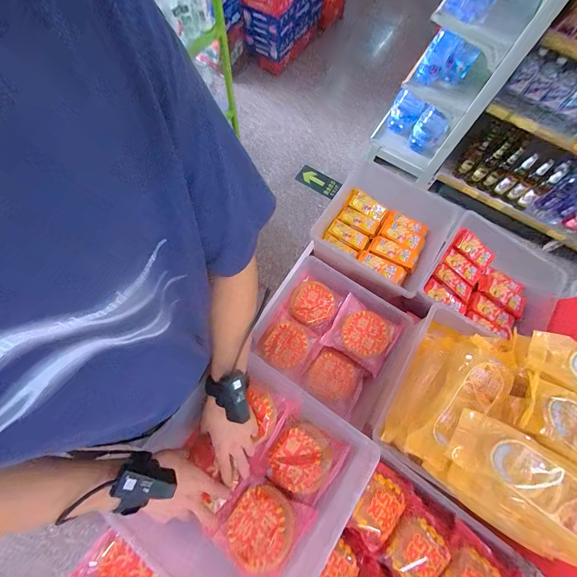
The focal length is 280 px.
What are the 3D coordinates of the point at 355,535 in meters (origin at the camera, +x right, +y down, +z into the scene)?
(0.115, 0.423, 0.472)

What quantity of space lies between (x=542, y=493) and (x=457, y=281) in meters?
0.484

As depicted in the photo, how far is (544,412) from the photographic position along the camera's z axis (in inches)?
14.82

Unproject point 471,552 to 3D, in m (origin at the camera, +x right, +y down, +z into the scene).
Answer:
(0.280, 0.404, 0.422)

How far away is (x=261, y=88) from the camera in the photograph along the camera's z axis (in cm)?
208.9

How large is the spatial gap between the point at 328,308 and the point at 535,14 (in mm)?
1288

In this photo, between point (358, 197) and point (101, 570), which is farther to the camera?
point (358, 197)

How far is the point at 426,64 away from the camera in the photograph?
4.277 feet

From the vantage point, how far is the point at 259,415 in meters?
0.497

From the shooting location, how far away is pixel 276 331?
2.111 feet

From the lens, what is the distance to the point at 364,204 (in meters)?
0.809

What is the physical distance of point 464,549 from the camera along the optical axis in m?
0.427

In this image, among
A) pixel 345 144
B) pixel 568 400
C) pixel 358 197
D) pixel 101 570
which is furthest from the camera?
pixel 345 144

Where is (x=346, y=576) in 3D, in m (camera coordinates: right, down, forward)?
(0.091, 0.453, 0.434)

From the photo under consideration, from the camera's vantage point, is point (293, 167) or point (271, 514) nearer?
point (271, 514)

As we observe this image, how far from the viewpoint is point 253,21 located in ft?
6.046

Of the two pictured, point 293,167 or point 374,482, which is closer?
point 374,482

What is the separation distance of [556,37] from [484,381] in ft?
4.457

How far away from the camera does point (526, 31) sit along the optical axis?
102.3cm

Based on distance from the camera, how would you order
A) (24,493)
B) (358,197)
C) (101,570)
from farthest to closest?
(358,197) > (101,570) > (24,493)

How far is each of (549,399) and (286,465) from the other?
409mm

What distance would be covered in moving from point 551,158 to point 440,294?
4.040 feet

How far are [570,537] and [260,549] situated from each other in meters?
0.405
